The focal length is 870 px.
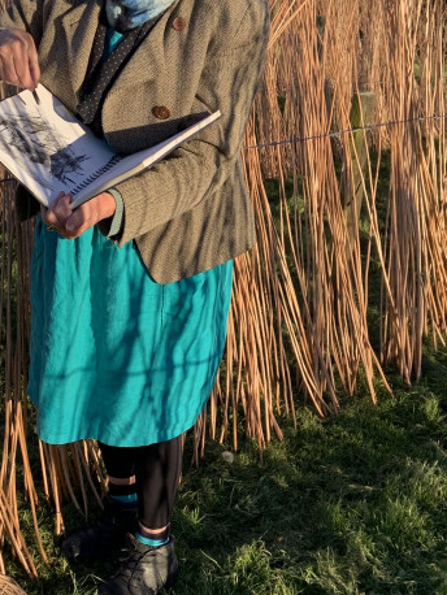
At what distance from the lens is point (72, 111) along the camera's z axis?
152 centimetres

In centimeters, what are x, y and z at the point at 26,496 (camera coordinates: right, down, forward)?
(-50, 51, 217)

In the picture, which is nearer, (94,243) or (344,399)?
(94,243)

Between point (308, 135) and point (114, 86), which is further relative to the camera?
point (308, 135)

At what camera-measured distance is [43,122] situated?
1.48 m

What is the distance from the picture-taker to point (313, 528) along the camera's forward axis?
7.18 ft

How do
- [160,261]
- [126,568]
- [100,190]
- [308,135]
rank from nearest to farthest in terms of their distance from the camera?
1. [100,190]
2. [160,261]
3. [126,568]
4. [308,135]

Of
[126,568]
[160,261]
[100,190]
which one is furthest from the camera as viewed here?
[126,568]

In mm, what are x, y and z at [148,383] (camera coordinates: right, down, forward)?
(-144, 165, 1643)

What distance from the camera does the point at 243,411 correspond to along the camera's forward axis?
2.69 metres

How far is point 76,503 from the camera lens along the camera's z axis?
7.06ft

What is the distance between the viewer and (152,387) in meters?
1.65

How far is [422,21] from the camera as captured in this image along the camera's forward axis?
300 cm

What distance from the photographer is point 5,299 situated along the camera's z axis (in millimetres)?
1912

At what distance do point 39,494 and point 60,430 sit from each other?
64 cm

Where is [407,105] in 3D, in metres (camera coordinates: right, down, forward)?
(0.59, -0.62, 2.90)

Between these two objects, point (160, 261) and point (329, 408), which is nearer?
point (160, 261)

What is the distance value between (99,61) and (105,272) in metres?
0.37

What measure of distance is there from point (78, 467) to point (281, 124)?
1.26 metres

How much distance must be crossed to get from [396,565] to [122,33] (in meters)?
1.34

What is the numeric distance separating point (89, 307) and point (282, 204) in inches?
42.8

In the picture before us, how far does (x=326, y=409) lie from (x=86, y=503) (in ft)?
3.14

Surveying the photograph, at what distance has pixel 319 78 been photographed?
8.59 ft
